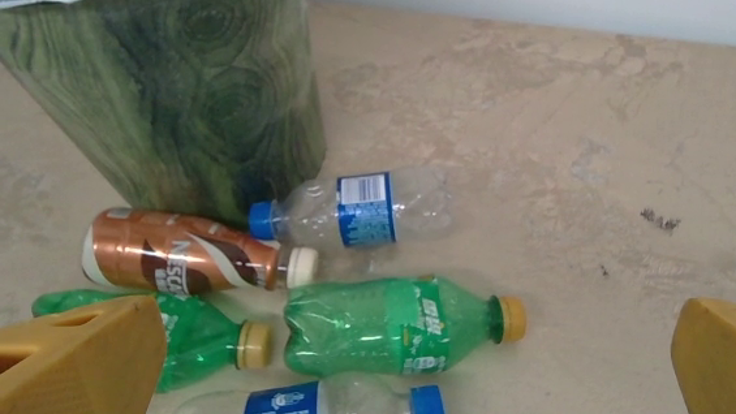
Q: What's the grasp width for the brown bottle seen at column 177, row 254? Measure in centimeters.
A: 5.4
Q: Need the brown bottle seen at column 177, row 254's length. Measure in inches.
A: 6.4
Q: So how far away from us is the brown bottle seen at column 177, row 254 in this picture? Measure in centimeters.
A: 36.3
